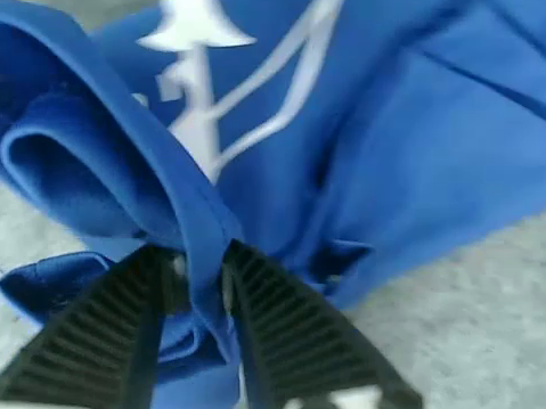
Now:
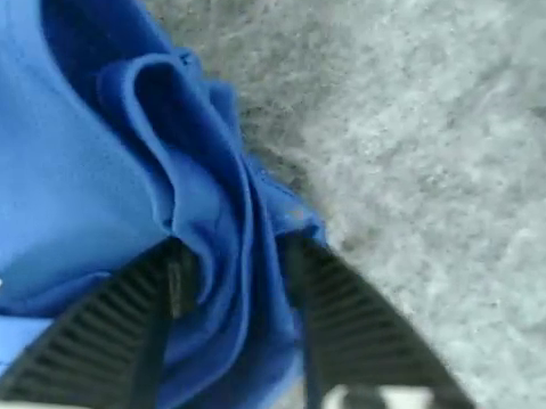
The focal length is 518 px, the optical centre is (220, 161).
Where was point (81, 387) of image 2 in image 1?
on the gripper
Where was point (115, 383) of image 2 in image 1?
on the gripper
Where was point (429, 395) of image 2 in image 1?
on the gripper
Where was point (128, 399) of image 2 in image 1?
on the gripper
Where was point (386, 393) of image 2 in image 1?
on the gripper
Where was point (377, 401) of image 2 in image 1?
on the gripper
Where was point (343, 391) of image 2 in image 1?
on the gripper
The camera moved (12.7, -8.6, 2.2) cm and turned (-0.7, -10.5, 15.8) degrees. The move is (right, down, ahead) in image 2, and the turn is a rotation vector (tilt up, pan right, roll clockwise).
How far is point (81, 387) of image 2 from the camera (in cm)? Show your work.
Same point in image 1: it moves with the camera, so can't triangulate
Depth by eye ≈ 8.4 cm
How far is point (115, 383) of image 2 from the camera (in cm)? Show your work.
Same point in image 1: it moves with the camera, so can't triangulate
Depth by eye ≈ 8.6 cm
